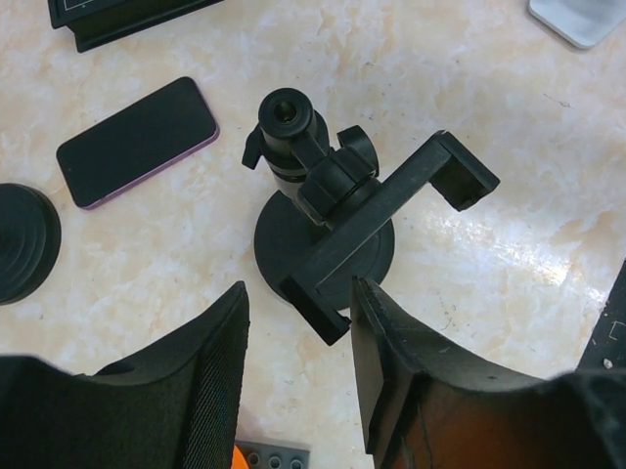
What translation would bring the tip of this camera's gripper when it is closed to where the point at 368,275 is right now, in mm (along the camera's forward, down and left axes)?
(179, 12, -46)

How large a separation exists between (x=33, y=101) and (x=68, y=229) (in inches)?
5.69

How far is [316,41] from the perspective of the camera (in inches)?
15.16

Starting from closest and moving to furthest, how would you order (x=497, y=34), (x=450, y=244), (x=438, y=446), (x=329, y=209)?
(x=438, y=446) → (x=329, y=209) → (x=450, y=244) → (x=497, y=34)

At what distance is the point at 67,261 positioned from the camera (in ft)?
1.226

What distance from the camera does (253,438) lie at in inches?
12.76

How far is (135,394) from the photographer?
0.138 feet

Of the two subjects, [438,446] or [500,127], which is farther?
[500,127]

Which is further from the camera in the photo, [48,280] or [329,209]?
[48,280]

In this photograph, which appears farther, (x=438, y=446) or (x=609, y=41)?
(x=609, y=41)

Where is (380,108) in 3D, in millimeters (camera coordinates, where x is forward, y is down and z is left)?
(364, -108, -58)

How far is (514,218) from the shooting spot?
332mm

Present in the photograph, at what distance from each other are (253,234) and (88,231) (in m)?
0.155

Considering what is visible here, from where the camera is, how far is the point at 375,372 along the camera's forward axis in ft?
0.325

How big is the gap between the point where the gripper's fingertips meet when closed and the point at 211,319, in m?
0.051

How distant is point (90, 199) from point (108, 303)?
9.4cm

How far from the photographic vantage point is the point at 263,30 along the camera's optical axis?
1.295ft

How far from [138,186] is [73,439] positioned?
378mm

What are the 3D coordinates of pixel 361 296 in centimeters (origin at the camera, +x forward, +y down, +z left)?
(12.7, 1.9, -1.4)

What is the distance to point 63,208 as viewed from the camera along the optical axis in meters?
0.385

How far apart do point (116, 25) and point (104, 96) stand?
0.071m

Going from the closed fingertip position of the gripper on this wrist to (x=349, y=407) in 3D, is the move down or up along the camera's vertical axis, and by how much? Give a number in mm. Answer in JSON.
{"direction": "down", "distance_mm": 112}

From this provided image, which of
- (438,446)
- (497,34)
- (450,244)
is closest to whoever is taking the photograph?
(438,446)

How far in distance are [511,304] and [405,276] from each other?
0.080 m

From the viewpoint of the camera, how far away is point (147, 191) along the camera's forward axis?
0.377 metres

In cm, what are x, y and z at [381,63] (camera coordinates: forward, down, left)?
(37.2, -15.0, -6.0)

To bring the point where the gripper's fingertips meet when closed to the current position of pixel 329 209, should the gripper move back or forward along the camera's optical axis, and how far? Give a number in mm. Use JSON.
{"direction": "forward", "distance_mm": 59}
